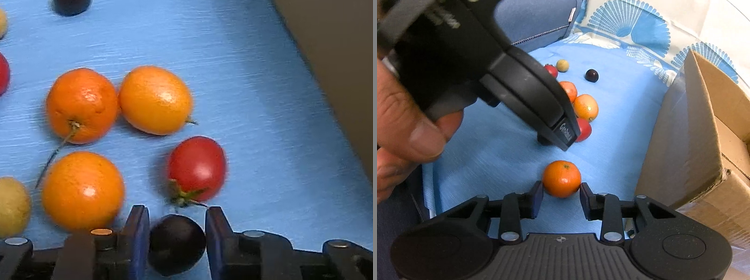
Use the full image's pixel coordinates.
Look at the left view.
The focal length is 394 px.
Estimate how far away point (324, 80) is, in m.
0.241
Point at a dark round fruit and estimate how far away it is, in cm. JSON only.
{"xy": [177, 251], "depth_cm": 14.1}
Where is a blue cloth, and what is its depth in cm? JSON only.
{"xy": [243, 22], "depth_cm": 27.7}
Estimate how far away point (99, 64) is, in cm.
24.4
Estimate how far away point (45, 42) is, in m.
0.251
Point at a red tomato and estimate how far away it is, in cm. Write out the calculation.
Location: (197, 170)
Endpoints: (193, 137), (199, 203)
Span in pixels = √((199 − 193)² + (203 − 137)²) = 66 px
Actual span ≈ 3.3 cm
Depth = focal length × actual span ÷ span in pixels = 394 × 3.3 ÷ 66 = 19.7 cm
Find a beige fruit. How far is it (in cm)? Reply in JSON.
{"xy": [5, 206], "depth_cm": 16.9}
